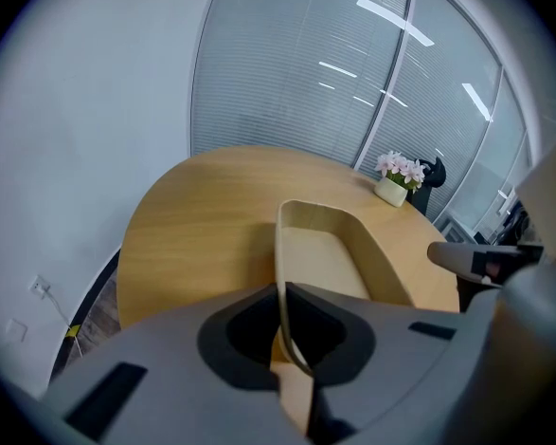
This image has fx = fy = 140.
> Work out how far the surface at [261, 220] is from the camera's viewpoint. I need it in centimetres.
22.0 centimetres.
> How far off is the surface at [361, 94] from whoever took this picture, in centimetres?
46.8 centimetres.
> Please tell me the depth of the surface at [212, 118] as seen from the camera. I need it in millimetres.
577 millimetres.
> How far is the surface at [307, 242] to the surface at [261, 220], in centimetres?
8.0 centimetres.
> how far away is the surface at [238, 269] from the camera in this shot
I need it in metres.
0.150 metres.
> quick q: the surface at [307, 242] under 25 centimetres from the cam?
Yes.
